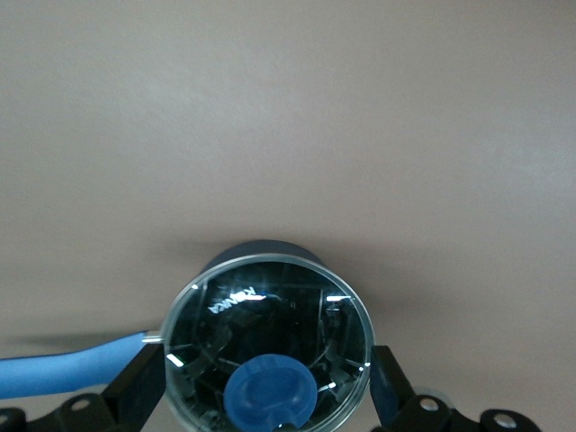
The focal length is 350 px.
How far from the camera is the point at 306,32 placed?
0.328 metres

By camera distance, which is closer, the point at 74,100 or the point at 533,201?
the point at 74,100

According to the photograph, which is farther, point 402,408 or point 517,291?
point 517,291

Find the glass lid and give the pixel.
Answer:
(271,346)

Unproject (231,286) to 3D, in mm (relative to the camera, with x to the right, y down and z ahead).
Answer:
(-46, 52, 272)

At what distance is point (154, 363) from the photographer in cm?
13.9

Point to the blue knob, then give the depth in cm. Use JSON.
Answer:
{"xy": [271, 396], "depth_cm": 23.6}

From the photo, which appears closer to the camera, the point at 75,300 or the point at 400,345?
the point at 75,300

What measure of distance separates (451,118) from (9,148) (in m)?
0.427

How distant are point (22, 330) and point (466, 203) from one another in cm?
47.3

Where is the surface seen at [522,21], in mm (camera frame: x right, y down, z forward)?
(229, -197, 342)

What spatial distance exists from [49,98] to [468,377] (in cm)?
52.3

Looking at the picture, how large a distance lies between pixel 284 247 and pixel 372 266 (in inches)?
4.36

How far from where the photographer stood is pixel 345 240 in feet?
1.188

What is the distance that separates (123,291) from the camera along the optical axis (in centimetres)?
35.0

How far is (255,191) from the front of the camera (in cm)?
34.7

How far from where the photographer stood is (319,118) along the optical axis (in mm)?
341

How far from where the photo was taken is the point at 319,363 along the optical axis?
0.284 metres

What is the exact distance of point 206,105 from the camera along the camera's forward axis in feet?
1.084
